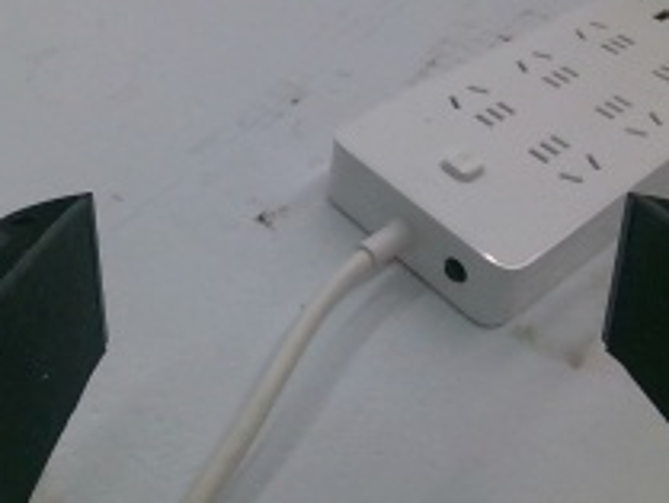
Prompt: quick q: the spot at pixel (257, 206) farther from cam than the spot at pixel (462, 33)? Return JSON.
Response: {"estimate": false}

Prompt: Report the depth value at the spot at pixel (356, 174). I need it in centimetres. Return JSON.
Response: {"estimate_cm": 24.9}

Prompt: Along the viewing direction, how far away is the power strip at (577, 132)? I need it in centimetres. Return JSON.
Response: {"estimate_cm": 26.6}

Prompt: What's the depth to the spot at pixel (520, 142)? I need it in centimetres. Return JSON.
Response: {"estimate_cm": 25.9}

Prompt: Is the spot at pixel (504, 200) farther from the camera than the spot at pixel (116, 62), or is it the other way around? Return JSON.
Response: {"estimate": "spot at pixel (116, 62)"}

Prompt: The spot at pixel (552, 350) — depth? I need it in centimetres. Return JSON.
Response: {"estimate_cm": 23.3}

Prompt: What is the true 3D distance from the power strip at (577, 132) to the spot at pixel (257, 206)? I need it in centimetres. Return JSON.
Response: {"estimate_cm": 12.4}

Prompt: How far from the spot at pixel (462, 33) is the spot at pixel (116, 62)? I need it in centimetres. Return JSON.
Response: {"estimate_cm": 17.8}

